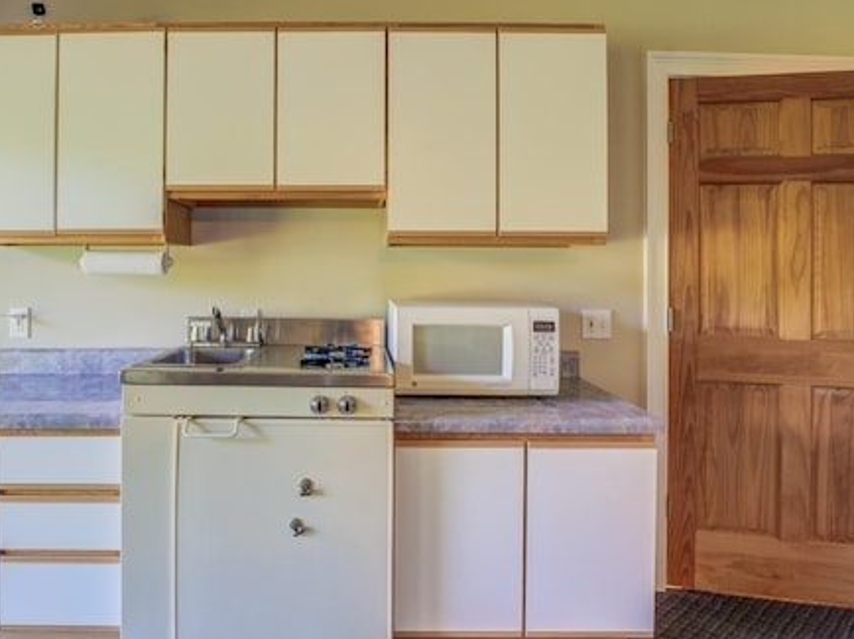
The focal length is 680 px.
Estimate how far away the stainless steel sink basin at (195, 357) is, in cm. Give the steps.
Opposite edges: (152, 358), (248, 360)
Real span ≈ 35.3 cm
Apparent span = √((248 - 152)² + (360 - 358)²) = 96 px
Distance = focal length × real span / apparent span = 680 × 35.3 / 96 = 250.0 cm
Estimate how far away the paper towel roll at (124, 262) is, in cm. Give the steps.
Opposite edges: (79, 262), (170, 262)
Real span ≈ 32.1 cm
Apparent span = 170 - 79 = 91 px
Distance = focal length × real span / apparent span = 680 × 32.1 / 91 = 239.9 cm
